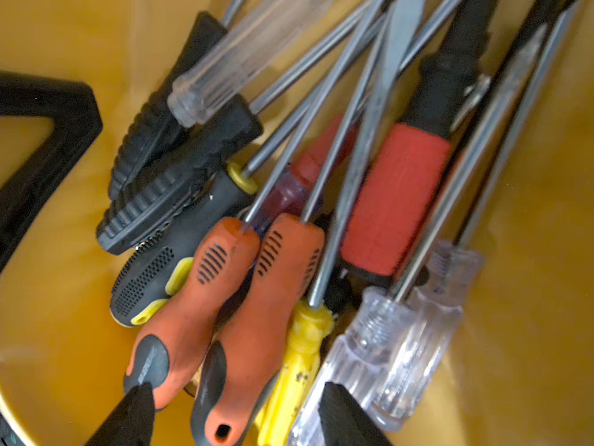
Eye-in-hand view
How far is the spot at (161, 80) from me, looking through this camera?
~4.3 inches

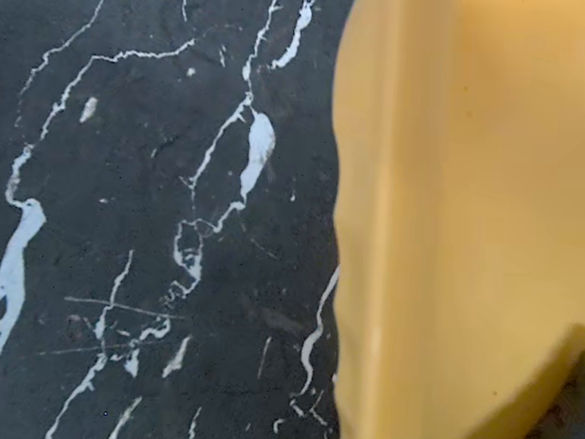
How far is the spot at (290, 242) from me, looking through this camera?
~7.1 inches

